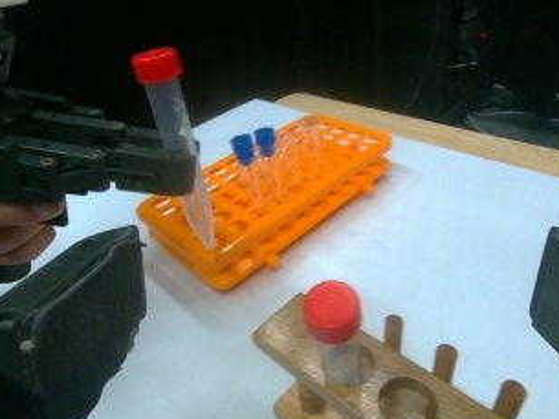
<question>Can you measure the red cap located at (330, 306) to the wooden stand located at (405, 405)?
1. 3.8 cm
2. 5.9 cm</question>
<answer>2</answer>
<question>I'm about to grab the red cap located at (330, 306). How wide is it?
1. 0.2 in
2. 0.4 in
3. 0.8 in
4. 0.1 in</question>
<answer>3</answer>
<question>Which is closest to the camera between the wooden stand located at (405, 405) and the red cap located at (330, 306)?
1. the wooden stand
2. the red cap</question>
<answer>2</answer>
